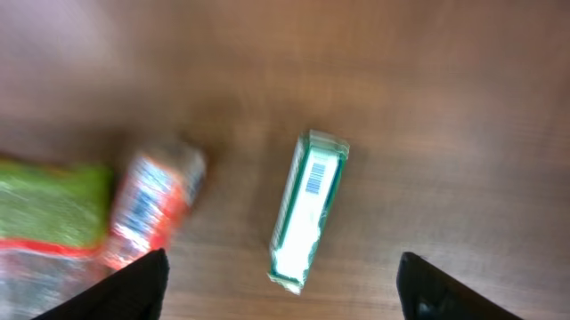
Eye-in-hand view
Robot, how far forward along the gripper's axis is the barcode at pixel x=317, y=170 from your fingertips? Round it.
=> 3 in.
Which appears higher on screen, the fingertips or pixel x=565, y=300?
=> The fingertips.
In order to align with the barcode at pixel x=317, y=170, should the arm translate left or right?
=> Right.
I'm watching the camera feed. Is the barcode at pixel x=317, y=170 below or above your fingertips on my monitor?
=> Above.
